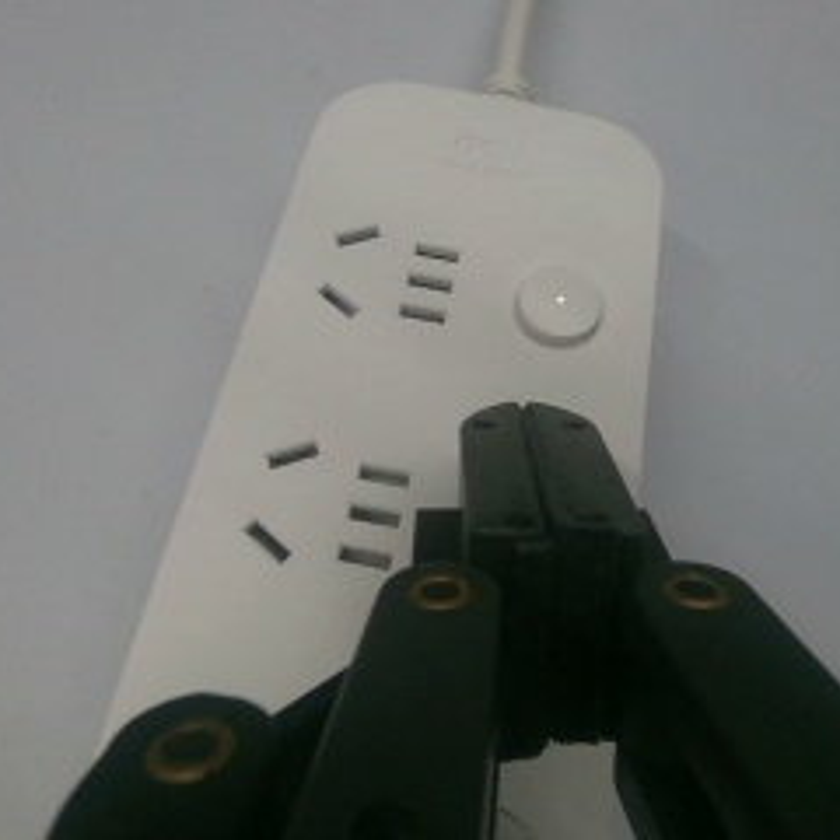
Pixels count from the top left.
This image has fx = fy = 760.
The power strip at (460, 288) from the round button at (561, 306), distance?
Best guess: 1.7cm.
Not the length, the width: how wide is the round button?
1.5cm
